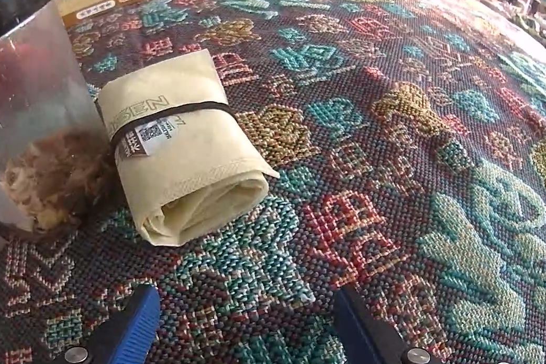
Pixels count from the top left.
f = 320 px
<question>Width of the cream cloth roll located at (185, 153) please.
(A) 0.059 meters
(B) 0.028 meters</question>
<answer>A</answer>
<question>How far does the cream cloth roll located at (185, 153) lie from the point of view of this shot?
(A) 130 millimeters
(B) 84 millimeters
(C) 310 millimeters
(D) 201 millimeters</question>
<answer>A</answer>
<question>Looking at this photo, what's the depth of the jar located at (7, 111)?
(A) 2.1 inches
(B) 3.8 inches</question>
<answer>B</answer>
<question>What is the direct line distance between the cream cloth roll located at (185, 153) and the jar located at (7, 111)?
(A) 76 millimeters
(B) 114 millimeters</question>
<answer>A</answer>
